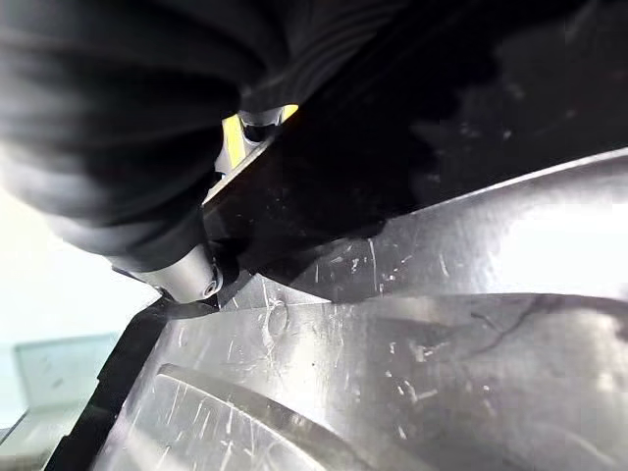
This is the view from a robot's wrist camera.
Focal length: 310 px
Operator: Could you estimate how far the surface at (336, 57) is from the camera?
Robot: 64 mm
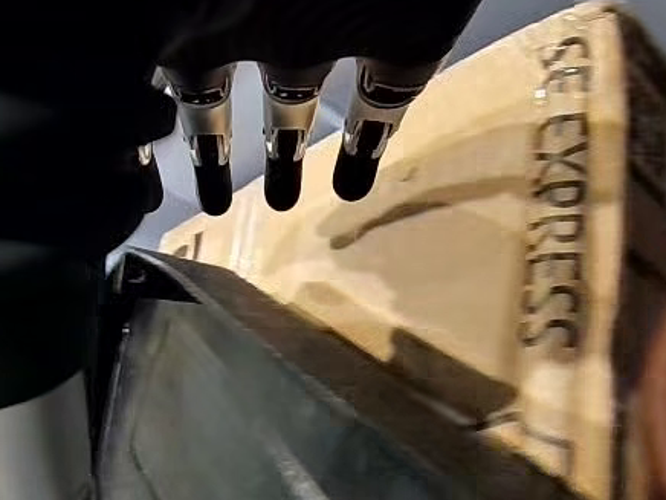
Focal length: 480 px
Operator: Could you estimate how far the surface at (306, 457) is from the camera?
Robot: 111 mm
